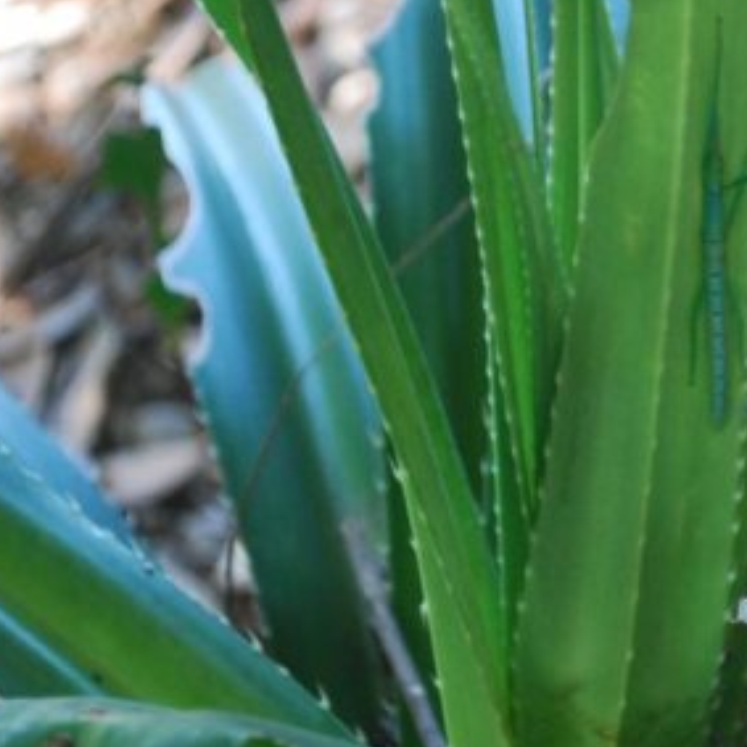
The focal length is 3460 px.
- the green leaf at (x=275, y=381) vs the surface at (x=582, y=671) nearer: surface at (x=582, y=671)
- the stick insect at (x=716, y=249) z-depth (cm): 99.6
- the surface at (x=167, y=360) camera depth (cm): 179.9
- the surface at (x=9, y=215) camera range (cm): 187.0
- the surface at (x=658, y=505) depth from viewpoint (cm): 101.8
